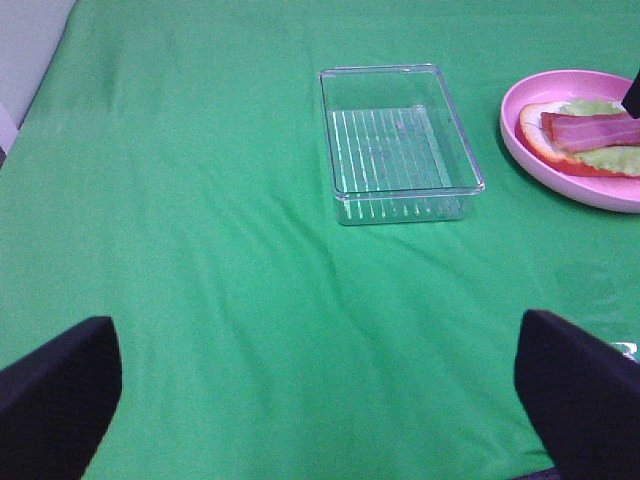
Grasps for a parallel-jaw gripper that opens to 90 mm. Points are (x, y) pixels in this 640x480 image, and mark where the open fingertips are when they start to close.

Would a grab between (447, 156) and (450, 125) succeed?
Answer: No

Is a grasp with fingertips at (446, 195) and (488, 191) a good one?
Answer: No

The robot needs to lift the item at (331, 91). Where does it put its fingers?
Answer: [[426, 142], [472, 138]]

